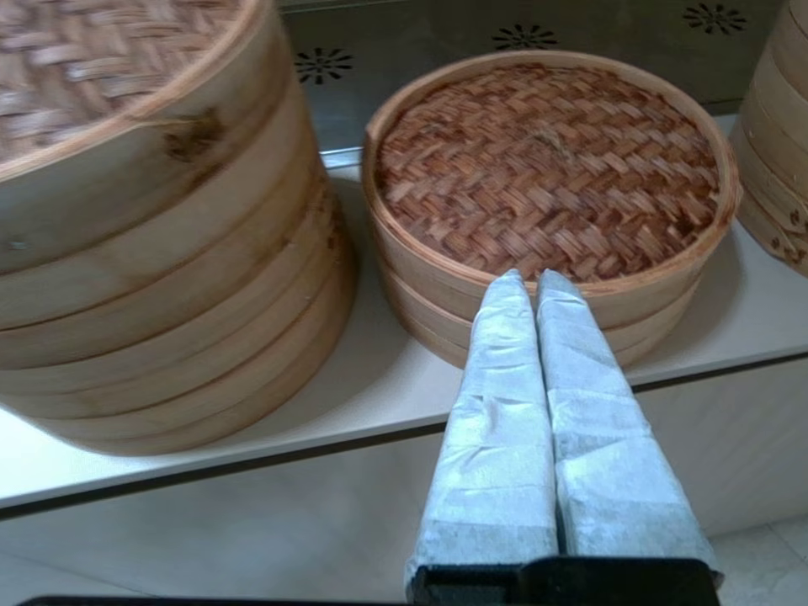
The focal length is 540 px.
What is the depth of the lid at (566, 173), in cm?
38.4
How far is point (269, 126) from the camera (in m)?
0.279
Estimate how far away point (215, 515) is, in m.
0.440
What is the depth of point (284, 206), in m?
0.308
